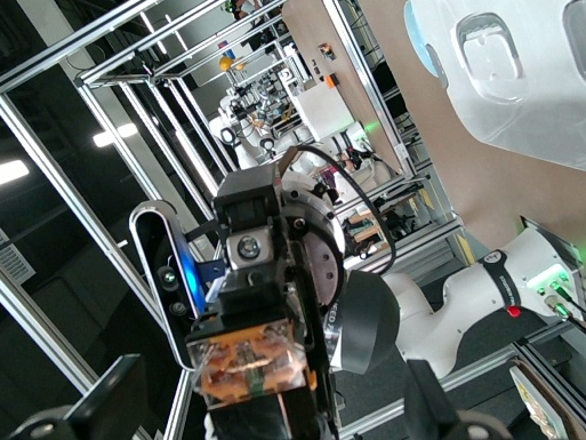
measured fingertip distance to the switch near 254,370: 4.5 centimetres
